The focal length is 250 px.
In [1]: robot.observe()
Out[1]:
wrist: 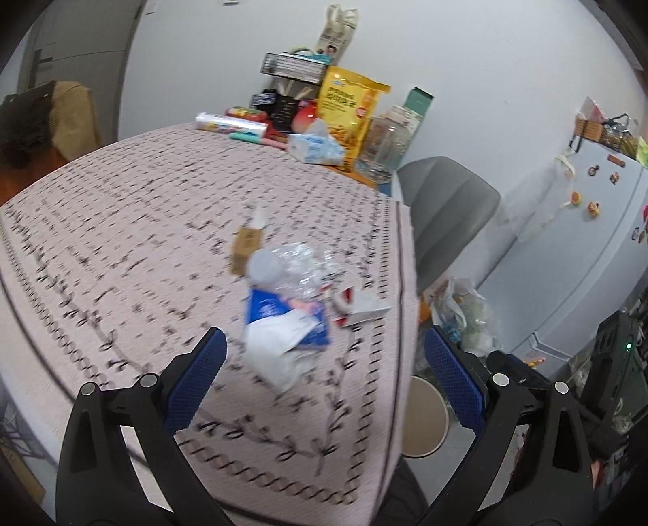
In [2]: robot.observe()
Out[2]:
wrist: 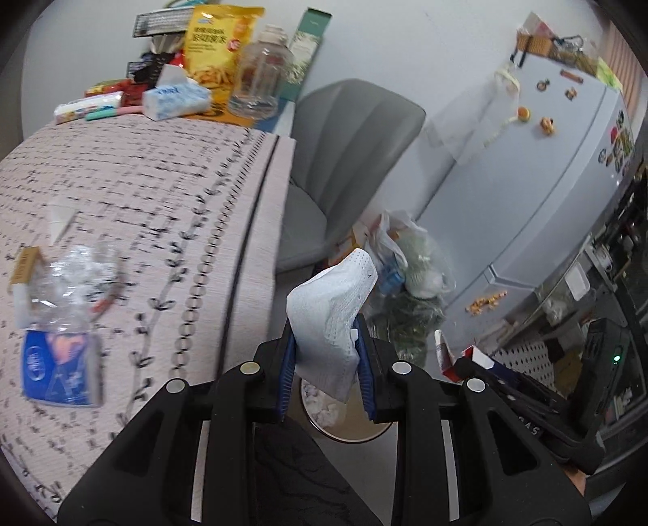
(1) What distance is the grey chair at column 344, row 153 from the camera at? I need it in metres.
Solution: 0.743m.
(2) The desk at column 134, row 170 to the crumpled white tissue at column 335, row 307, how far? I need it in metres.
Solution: 0.318m.
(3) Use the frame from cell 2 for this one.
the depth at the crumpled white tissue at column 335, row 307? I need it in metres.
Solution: 0.102m.
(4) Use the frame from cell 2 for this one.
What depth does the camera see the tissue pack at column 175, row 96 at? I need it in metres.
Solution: 0.342m.
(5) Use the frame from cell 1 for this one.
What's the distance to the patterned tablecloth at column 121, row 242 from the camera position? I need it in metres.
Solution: 0.209m.
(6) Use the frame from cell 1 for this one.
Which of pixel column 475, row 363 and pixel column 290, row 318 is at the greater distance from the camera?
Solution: Pixel column 290, row 318.
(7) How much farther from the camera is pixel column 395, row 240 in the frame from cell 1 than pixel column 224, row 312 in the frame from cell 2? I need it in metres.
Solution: 0.258m.
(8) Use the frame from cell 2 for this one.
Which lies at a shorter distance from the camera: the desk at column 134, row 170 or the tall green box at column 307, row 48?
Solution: The desk.
